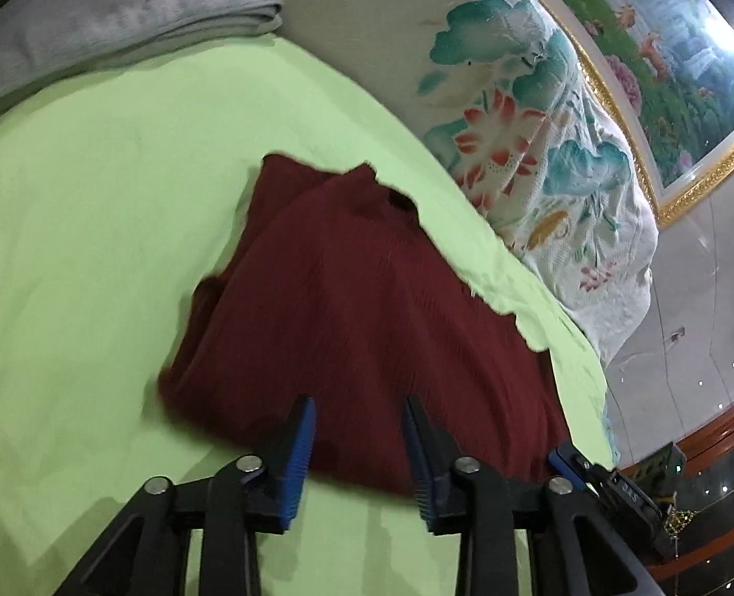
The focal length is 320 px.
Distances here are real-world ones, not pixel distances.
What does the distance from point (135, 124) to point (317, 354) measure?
216 mm

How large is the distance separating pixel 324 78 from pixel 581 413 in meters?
0.797

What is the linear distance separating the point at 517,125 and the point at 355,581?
23.98 inches

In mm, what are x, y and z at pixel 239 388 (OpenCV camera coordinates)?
(-57, 40, 129)

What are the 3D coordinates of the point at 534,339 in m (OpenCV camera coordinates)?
(0.292, 0.068, 0.494)

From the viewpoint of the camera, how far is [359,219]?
0.246 m

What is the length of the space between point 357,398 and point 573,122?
62.4 centimetres

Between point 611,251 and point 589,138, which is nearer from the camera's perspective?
point 589,138

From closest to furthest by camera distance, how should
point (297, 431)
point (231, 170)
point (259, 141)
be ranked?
point (297, 431), point (231, 170), point (259, 141)

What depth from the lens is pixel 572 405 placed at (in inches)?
20.53

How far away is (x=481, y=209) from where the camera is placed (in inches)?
22.41

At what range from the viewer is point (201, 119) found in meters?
0.210

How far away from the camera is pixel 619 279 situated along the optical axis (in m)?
0.693

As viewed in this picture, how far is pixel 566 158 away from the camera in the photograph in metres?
0.488

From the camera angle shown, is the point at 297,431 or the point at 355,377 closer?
the point at 297,431

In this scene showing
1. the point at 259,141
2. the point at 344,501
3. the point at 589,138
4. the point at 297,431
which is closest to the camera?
the point at 297,431

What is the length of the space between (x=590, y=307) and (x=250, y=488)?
94.5 centimetres

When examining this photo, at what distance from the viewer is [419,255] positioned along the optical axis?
280mm

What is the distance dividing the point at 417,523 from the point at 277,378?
13.7 cm

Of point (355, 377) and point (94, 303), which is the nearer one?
point (94, 303)

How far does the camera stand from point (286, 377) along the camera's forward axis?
0.145 metres

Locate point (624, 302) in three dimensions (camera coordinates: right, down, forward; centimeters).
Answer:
(79.2, -0.5, 74.0)

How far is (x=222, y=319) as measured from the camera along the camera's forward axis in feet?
0.454
